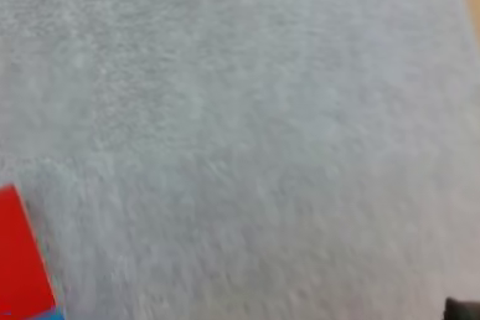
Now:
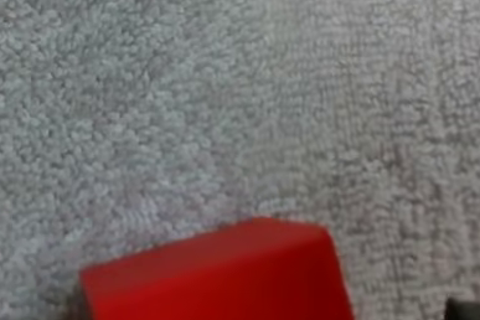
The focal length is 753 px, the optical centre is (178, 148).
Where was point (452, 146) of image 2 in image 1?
[108, 153]
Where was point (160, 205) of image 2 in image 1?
out of view
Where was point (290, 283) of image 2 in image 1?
out of view
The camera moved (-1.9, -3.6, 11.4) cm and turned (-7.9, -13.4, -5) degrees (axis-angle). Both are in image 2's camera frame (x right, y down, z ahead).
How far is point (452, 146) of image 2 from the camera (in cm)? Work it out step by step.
Same point in image 1: (108, 153)
Lens distortion: small
With the camera's turn undone = (108, 153) rotated by (7.9, 13.4, 5) degrees = (290, 50)
Disparity in x = 290 - 452 = -162 px
Pixels from centre = 290 - 178 = 112 px
Depth = (focal length * move right - pixels from centre * move ahead) / disparity = (753 * (-1.9) - 112 * 11.4) / (-162) = (-1430.7 - 1276.8) / (-162) = -2707.5 / (-162) = 16.7 cm
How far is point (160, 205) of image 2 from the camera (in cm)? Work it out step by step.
Same point in image 1: out of view, so can't triangulate
Estimated depth ~ 15.6 cm
